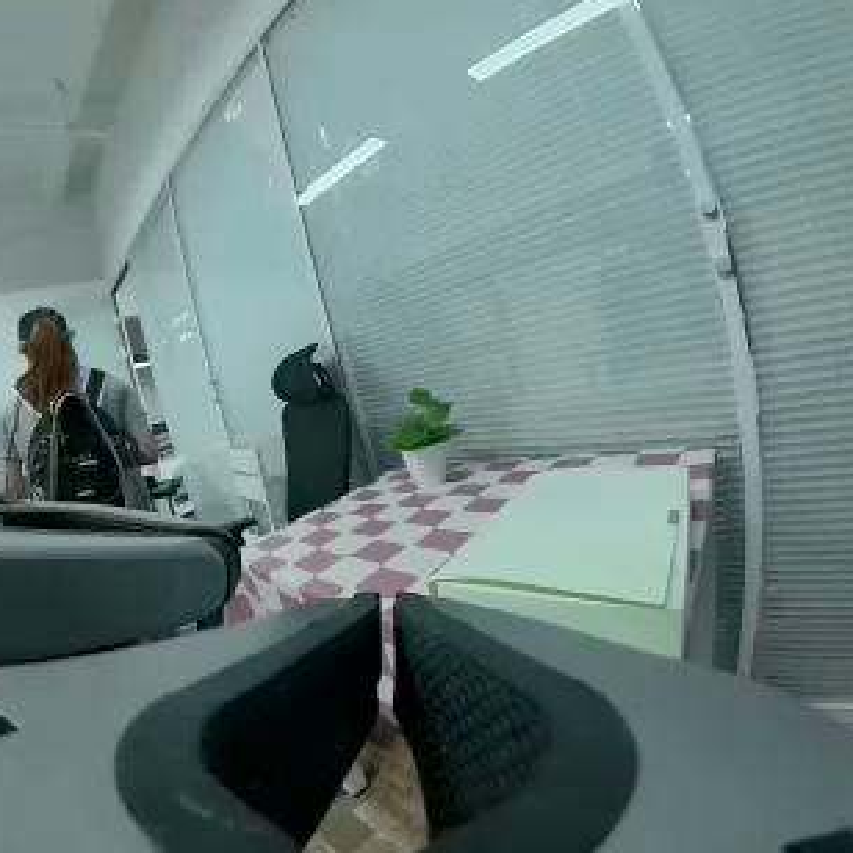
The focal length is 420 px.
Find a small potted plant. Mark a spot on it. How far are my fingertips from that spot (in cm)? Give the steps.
Where the fingertips would meet: at (357, 582), depth ~ 10.7 cm
Small potted plant: at (425, 430), depth ~ 93.5 cm
Forward = object depth - fingertip depth = 93.5 - 10.7 = 82.8 cm
Right of the fingertips ~ 10.1 cm
Down from the fingertips ~ 4.9 cm
Total distance = sqrt(forward**2 + right**2 + down**2) = sqrt(82.8**2 + 10.1**2 + 4.9**2) = 83.6 cm
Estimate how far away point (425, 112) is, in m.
0.963
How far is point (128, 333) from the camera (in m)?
3.394
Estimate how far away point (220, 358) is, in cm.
200.8
